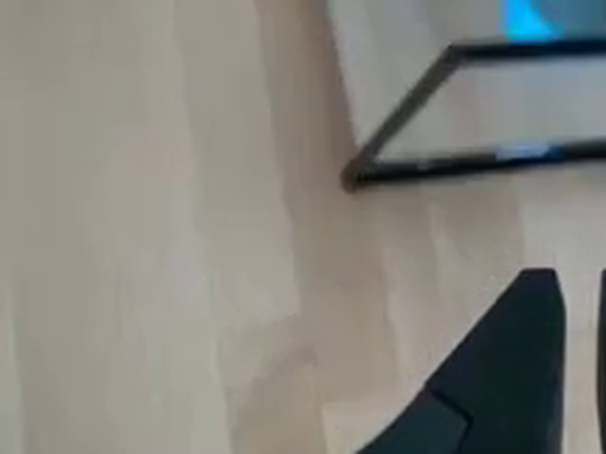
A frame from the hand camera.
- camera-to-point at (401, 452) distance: 6 cm
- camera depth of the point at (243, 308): 50 cm
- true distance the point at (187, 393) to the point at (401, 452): 43 cm
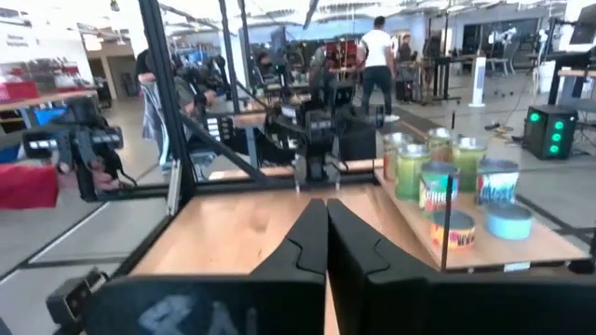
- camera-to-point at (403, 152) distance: 59 cm
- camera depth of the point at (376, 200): 72 cm
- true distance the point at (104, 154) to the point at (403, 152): 79 cm
